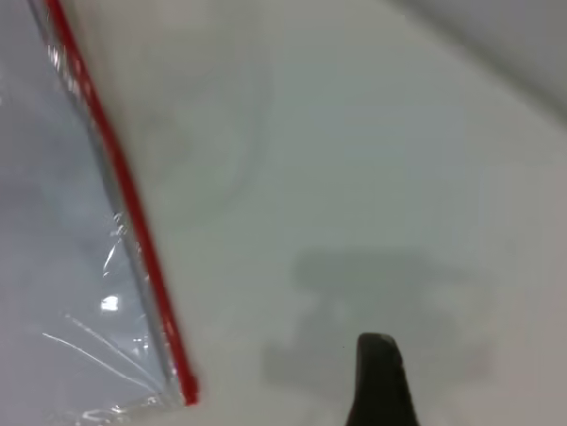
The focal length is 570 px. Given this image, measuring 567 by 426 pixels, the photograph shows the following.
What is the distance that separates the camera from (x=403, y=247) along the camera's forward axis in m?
0.422

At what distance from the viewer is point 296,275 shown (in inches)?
16.36

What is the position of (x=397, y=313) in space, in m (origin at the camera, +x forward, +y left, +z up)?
(0.418, -0.083, -0.073)

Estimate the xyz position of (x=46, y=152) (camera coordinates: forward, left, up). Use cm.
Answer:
(41.1, 16.9, 4.3)

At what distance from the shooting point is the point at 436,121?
43.2 centimetres

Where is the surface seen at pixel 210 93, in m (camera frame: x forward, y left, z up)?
(0.423, 0.053, 0.088)

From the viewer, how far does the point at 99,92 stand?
417 mm

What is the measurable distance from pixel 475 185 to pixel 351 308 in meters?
0.130

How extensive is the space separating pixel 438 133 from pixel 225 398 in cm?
24.7

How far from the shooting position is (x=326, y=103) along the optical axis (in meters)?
0.428

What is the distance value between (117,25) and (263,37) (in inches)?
4.20

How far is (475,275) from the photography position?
42.4 centimetres

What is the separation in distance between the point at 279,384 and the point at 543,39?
0.313 m

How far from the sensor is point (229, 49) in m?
0.426

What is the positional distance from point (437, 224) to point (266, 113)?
0.492ft

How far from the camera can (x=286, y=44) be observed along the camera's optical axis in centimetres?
42.9

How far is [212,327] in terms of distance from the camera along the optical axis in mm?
408

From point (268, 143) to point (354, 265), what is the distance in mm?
110
